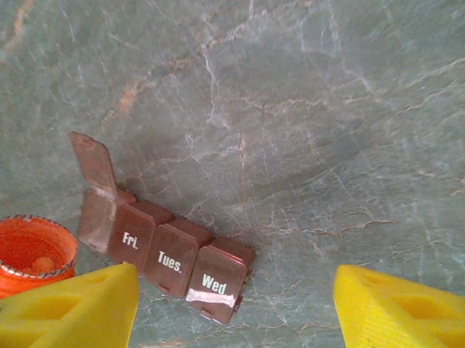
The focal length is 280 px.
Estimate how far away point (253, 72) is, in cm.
15.6
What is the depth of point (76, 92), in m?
0.20
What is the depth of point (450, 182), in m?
0.13
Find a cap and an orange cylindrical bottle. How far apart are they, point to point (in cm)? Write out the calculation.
Cap: at (221, 271), depth ~ 15.0 cm
Orange cylindrical bottle: at (38, 248), depth ~ 13.5 cm
Difference across the image ~ 8.9 cm
Depth difference = 15.0 - 13.5 = 1.5 cm
Total distance = sqrt(difference across the image**2 + depth difference**2) = sqrt(8.9**2 + 1.5**2) = 9.0 cm
